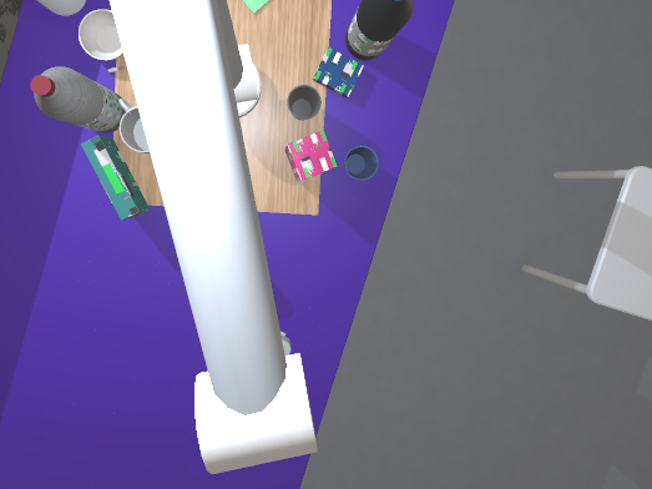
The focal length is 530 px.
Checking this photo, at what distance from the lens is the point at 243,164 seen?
0.45m

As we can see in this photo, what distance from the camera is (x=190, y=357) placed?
3.847 ft

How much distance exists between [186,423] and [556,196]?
160.1 centimetres

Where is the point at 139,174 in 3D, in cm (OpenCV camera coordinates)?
(-39.7, -15.0, 111.3)

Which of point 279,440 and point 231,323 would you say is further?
point 279,440

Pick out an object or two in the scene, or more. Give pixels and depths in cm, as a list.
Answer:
- box (311, 156): 94.3 cm
- bowl (100, 35): 106.7 cm
- bottle (76, 100): 84.6 cm

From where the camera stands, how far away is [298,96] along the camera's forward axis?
109.7 centimetres

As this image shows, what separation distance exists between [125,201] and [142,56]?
691 millimetres

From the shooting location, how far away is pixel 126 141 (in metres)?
1.02

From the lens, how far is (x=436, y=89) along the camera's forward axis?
1.97 m

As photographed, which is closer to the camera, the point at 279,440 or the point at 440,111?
the point at 279,440

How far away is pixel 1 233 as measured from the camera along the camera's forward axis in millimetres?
1101

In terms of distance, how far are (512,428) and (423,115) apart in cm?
129.5

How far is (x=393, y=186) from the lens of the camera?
1170 millimetres

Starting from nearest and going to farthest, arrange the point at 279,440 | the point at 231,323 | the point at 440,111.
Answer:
the point at 231,323
the point at 279,440
the point at 440,111

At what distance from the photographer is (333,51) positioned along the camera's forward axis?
3.598 feet

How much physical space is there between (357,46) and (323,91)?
123 mm

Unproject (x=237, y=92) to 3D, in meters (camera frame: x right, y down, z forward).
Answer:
(-0.165, -0.282, 0.972)
